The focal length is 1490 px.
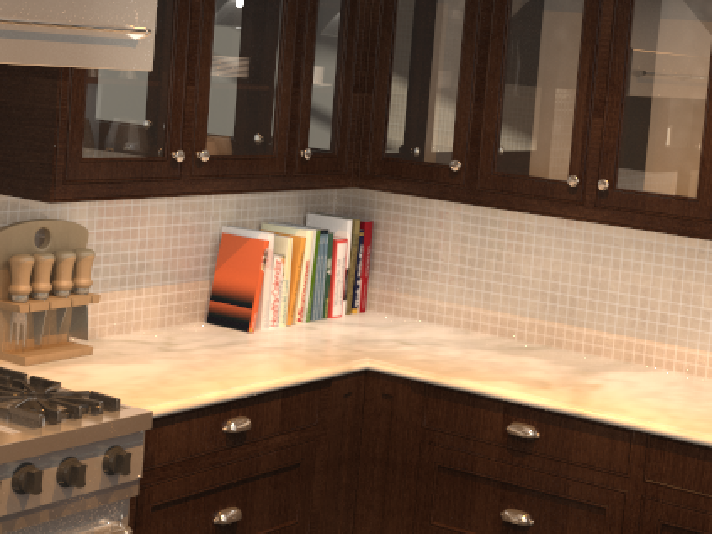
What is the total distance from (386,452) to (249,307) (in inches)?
23.9

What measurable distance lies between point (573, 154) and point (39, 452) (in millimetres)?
1705

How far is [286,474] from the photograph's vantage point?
156 inches

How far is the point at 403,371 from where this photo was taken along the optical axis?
4.07 meters

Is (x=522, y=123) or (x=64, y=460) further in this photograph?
(x=522, y=123)

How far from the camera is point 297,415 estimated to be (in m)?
3.95

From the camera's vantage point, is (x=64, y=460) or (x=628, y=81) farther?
(x=628, y=81)

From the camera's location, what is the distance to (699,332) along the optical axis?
4210 millimetres

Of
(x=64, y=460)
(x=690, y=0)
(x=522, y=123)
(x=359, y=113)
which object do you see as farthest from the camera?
(x=359, y=113)

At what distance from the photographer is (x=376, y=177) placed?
448 centimetres

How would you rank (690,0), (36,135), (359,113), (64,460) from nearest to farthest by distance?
(64,460) → (36,135) → (690,0) → (359,113)

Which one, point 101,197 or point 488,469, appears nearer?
point 101,197

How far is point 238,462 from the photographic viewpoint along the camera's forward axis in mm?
3784

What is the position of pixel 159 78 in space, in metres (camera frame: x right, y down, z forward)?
(-0.50, -0.48, 3.79)

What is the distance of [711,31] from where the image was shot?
3.81 meters

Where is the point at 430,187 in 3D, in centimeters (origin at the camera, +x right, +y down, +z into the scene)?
(22, -23, 436)

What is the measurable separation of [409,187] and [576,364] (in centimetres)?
72

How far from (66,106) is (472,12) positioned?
4.17ft

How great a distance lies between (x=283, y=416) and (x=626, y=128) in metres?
1.19

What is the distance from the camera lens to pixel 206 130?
3.95 meters

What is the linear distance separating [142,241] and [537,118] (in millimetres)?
1167

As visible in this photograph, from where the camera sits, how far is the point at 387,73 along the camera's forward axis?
4.42 m

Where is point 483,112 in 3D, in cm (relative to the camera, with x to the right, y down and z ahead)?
(37, -44, 423)
